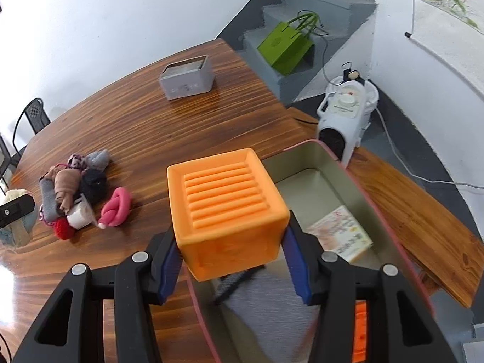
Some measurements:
Prompt: width of the orange cube at [229, 211] less than 8.4 centimeters?
Response: yep

Prompt: Toward the grey sock at [52, 212]: must the orange cube at [229, 211] shift left or right in the frame?
Response: left

Prompt: The orange cube at [229, 211] is fixed in place. Closer to the camera or farther from it: which way does the grey sock at [52, 212] have to go to reach it?
Response: closer

Prompt: If the robot picked up the orange cube at [229, 211] and carried it to the knotted pink tube at [115, 211], would that object end up farther from the camera or closer to it than where it started?
Response: farther

Prompt: Where the knotted pink tube at [115, 211] is the reference, is the orange cube at [229, 211] right or left of it in the photo?
Response: right

